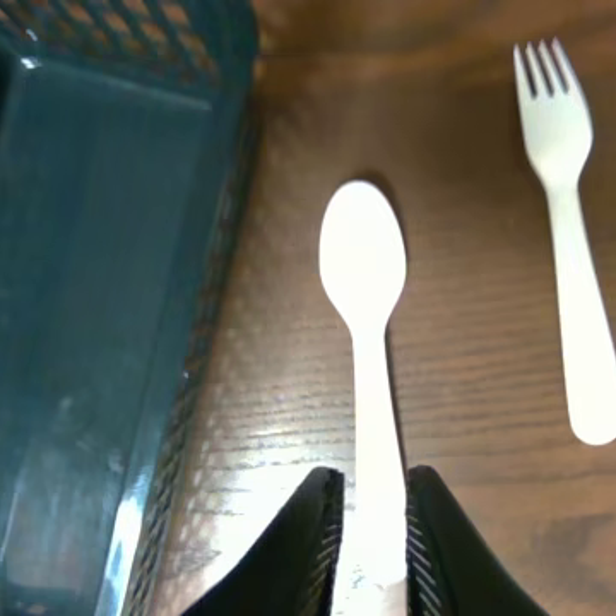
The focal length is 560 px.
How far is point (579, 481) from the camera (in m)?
0.227
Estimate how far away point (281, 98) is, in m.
0.219
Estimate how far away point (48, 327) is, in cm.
22.2
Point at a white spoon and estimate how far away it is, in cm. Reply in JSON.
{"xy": [363, 255], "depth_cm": 21.6}
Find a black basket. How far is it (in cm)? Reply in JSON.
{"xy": [40, 148], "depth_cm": 21.7}
